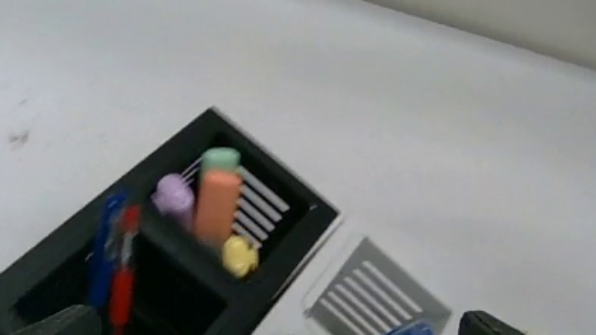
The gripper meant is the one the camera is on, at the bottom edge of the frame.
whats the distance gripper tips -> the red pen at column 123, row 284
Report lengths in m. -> 0.183
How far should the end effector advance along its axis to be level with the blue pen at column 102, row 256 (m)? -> 0.105
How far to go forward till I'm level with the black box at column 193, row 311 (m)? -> 0.105
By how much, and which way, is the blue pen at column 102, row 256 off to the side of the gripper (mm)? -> left by 93
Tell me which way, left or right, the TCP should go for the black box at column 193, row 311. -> left
